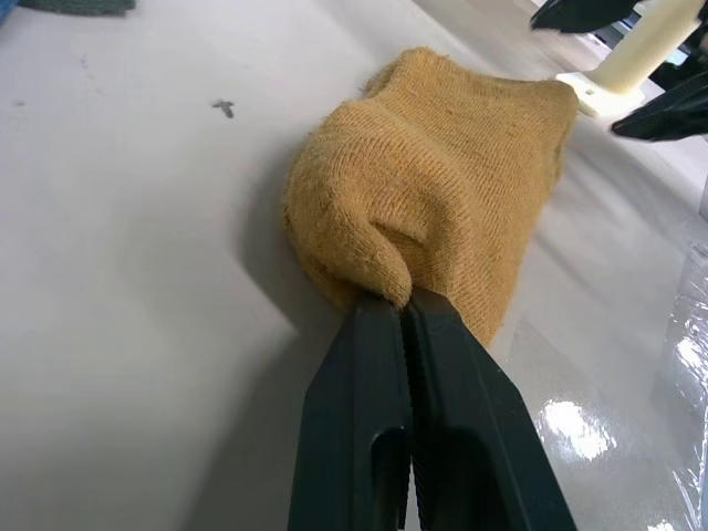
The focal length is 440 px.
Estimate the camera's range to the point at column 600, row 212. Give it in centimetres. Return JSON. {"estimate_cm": 21.1}
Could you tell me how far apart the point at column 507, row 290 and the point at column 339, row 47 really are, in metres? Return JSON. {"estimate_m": 0.133}
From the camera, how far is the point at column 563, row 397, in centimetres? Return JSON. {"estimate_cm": 12.2}
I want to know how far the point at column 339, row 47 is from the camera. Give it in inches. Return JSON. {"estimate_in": 7.3}
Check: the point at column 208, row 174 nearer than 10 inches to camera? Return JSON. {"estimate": true}
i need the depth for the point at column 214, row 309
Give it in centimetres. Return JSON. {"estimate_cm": 8.8}
